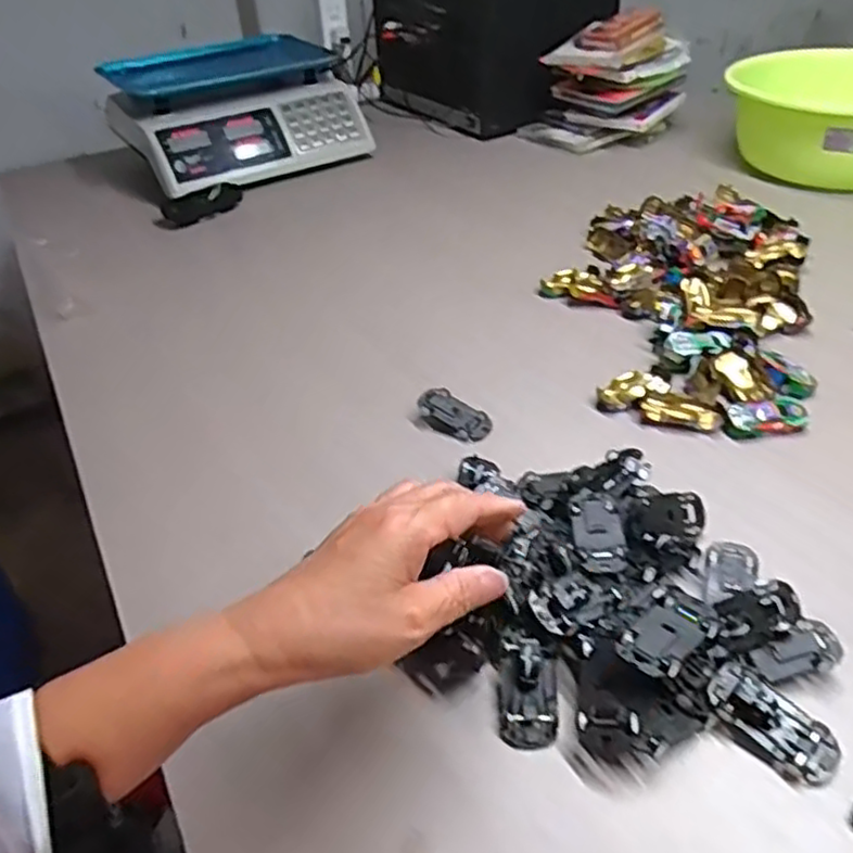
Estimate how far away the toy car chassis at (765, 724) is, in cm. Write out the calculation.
Edge pixels: (708, 682), (835, 774)
Real size ~ 8.1 cm
Size in the image = sqrt((835 - 708)**2 + (774 - 682)**2) = 157 px
Focal length ~ 720 px
Depth = focal length * real size / size in the image = 720 * 8.1 / 157 = 37.1 cm
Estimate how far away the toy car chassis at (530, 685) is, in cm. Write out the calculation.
Edge pixels: (524, 637), (529, 750)
Real size ~ 6.2 cm
Size in the image = sqrt((529 - 524)**2 + (750 - 637)**2) = 113 px
Depth = focal length * real size / size in the image = 720 * 6.2 / 113 = 39.5 cm
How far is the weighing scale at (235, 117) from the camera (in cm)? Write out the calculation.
Edge pixels: (115, 134), (352, 87)
Real size ~ 38.7 cm
Size in the image = sqrt((352 - 115)**2 + (134 - 87)**2) = 242 px
Depth = focal length * real size / size in the image = 720 * 38.7 / 242 = 115.1 cm
